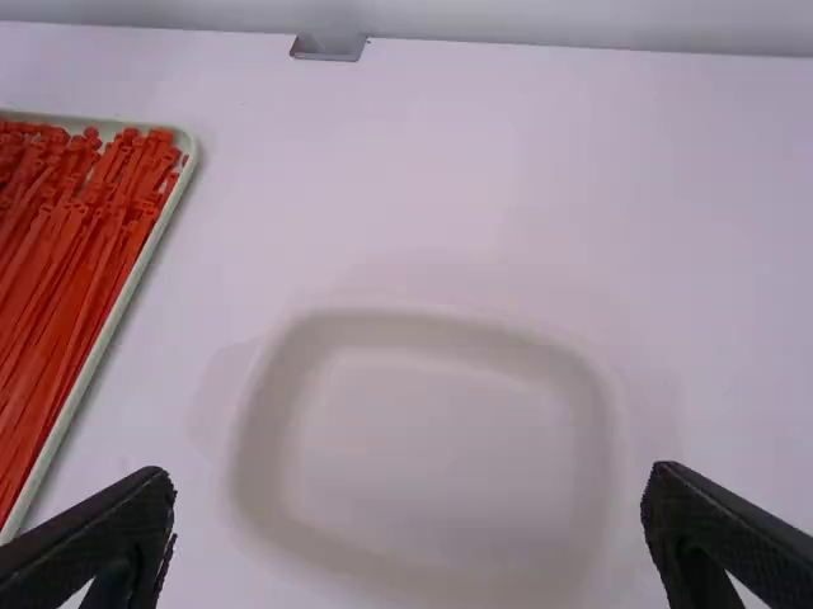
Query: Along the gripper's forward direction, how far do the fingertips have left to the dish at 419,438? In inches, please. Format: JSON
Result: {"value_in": 5.7}
